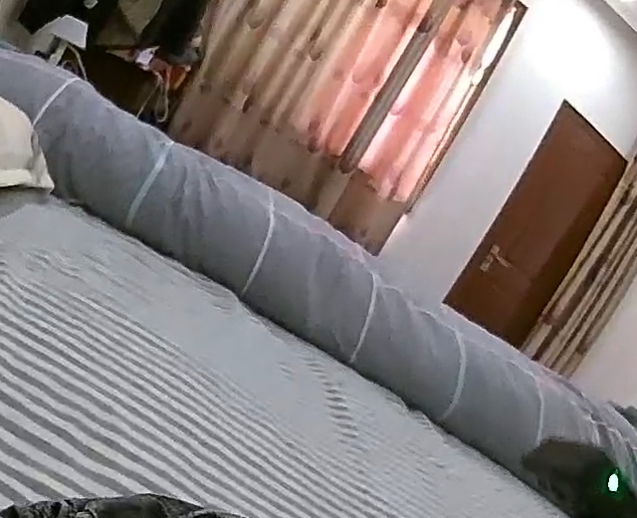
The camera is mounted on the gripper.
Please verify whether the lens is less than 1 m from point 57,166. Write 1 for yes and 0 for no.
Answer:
1
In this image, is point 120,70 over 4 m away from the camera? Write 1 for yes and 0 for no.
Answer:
0
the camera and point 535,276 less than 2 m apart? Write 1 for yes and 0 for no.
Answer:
0
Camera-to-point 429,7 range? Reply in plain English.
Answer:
Around 3.29 m.
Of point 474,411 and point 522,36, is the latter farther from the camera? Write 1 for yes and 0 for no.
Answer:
1
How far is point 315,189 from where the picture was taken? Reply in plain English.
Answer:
Roughly 3.41 m from the viewpoint.
